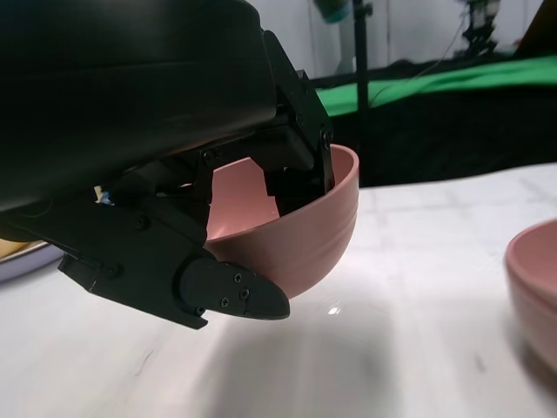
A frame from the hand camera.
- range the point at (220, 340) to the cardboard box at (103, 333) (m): no cardboard box in this image
